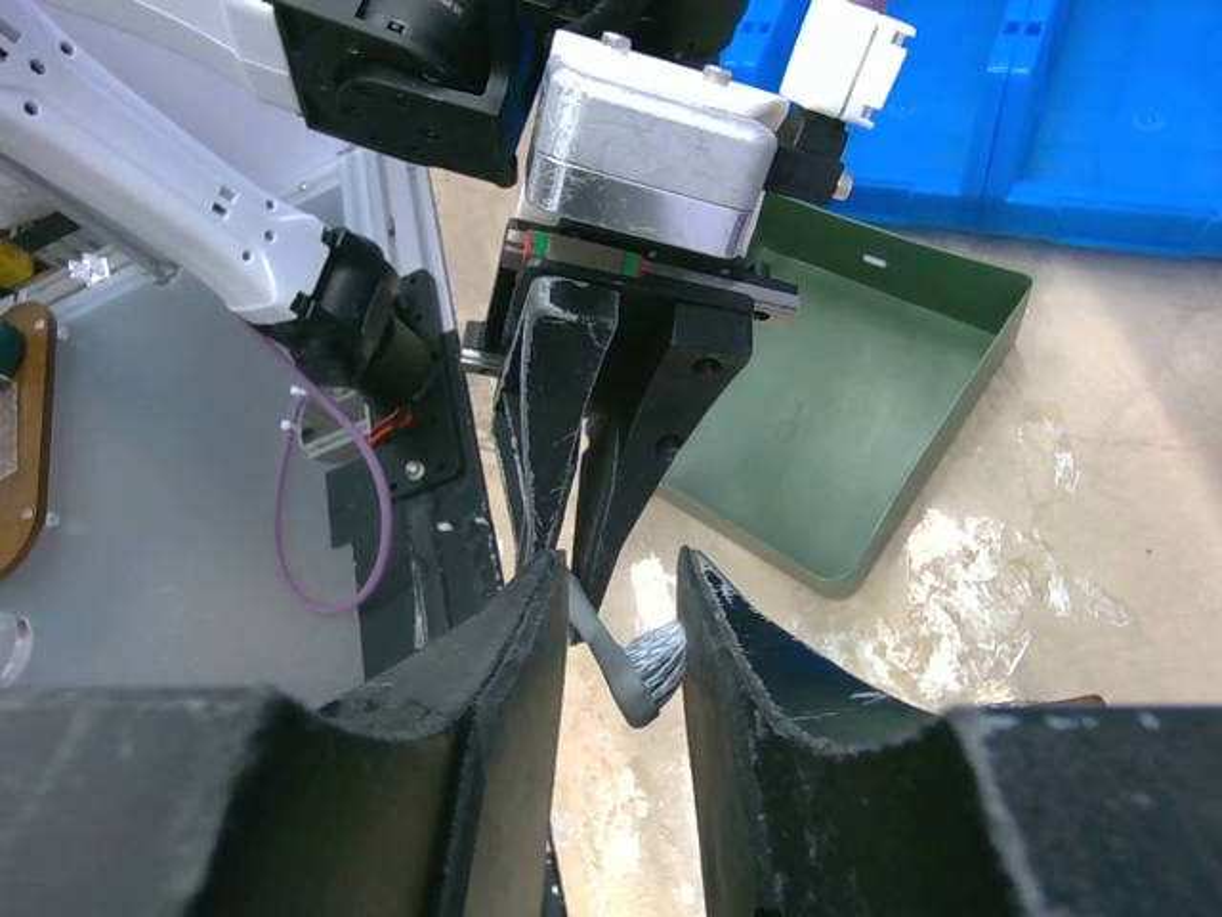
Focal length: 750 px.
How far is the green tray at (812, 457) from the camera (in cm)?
43.7
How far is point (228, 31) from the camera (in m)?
0.23
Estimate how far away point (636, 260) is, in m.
0.19
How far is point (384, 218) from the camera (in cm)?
67.5
